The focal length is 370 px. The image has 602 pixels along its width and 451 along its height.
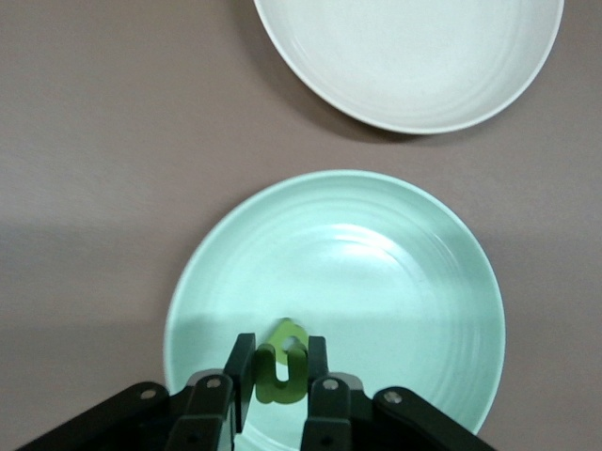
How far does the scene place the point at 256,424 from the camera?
21.7cm

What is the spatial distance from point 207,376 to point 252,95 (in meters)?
0.166

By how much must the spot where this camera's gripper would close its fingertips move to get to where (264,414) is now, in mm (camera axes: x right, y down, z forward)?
(-13, 50, 55)

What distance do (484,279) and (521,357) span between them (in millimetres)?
77

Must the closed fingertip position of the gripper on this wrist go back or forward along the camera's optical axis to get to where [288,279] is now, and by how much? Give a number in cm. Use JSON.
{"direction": "forward", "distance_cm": 5.8}

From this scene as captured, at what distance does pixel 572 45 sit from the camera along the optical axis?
0.259 metres

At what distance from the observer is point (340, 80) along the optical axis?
225mm

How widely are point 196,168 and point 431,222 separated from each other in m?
0.147

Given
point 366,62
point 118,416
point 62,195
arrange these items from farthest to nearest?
point 366,62, point 62,195, point 118,416

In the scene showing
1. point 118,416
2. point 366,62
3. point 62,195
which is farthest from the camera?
point 366,62

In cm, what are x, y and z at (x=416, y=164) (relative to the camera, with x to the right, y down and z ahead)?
(7.4, -4.3, 24.1)

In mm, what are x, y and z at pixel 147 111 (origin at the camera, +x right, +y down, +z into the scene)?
(-93, -70, 215)

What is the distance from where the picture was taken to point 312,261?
225 millimetres

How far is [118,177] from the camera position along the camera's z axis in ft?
0.697

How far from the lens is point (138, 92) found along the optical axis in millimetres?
214

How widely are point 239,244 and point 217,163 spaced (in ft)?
0.175

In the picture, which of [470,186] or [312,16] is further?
[470,186]

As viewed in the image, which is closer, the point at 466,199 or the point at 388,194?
the point at 388,194

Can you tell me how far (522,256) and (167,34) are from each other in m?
0.273

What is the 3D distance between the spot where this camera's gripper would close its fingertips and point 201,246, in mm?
74

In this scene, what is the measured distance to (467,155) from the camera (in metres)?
0.246

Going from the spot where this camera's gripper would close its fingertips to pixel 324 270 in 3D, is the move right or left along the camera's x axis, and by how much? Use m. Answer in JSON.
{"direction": "right", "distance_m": 0.023}

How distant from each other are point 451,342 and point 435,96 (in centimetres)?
16.1

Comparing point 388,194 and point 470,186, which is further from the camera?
point 470,186

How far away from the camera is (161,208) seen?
21.6cm

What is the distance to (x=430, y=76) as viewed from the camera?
0.239m

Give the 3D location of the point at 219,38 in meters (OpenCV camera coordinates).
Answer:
(-0.051, -0.117, 0.221)
